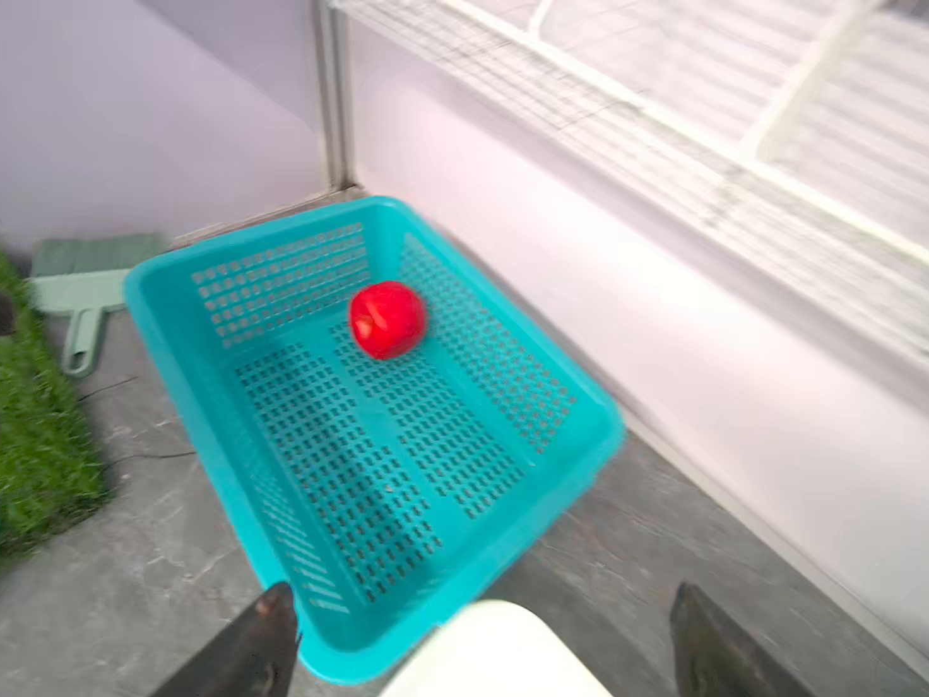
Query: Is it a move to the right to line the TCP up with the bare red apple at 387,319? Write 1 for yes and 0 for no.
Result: 0
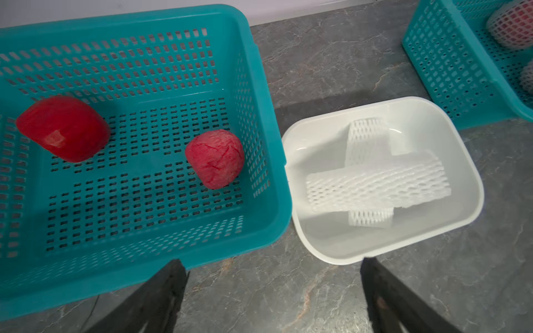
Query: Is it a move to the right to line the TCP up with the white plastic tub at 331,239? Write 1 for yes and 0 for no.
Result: 1
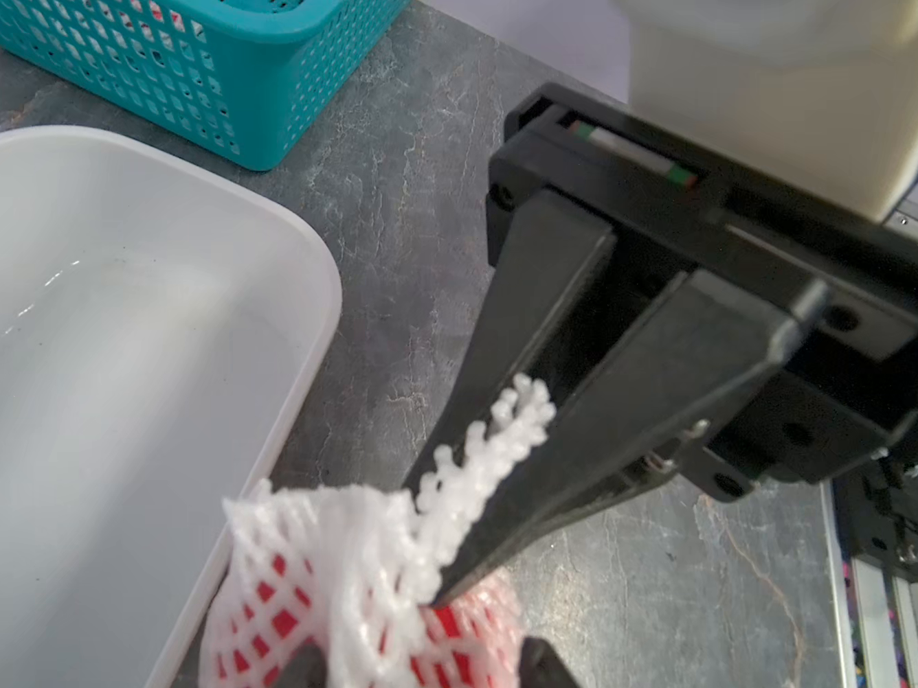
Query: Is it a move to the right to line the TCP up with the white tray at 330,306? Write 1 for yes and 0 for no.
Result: 0
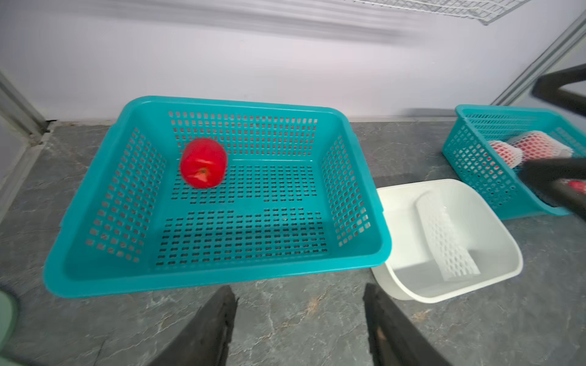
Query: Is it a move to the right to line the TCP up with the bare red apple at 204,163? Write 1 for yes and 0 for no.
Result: 0
